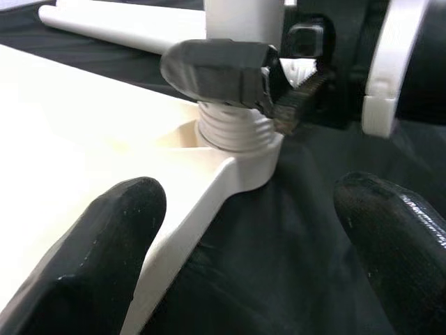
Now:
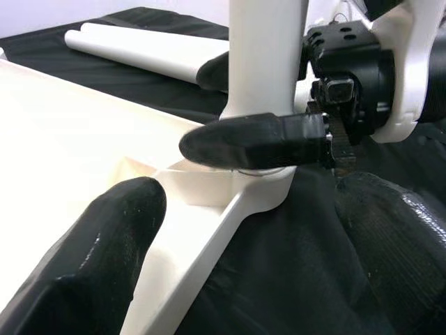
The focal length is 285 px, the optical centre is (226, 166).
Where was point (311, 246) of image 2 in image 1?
[296, 226]
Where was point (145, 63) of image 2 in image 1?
[124, 39]
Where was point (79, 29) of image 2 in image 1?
[54, 5]
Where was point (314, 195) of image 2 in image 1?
[300, 173]
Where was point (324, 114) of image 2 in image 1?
moved
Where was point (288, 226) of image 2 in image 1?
[273, 206]
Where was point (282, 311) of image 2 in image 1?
[265, 293]
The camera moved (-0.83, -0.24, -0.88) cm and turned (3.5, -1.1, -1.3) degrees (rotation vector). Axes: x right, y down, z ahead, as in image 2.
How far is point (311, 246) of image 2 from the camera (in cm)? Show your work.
Match in image 1: (296, 226)
Lens distortion: small
With the camera's turn undone = (296, 226) rotated by (-3.5, 1.1, 1.3) degrees = (301, 246)
Disparity in x = 301 - 311 = -10 px
Pixels from centre = 301 - 226 = 75 px
Depth = (focal length · move right - pixels from centre · move ahead) / disparity = (285 · (-0.83) - 75 · (-0.88)) / (-10) = (-236.55 - (-66)) / (-10) = -170.55 / (-10) = 17.1 cm
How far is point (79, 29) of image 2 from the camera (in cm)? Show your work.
Match in image 1: (54, 5)
Lens distortion: small
With the camera's turn undone = (54, 5) rotated by (-3.5, 1.1, 1.3) degrees = (70, 25)
Disparity in x = 70 - 79 = -9 px, too small to triangulate
Estimated depth ≈ 47.3 cm
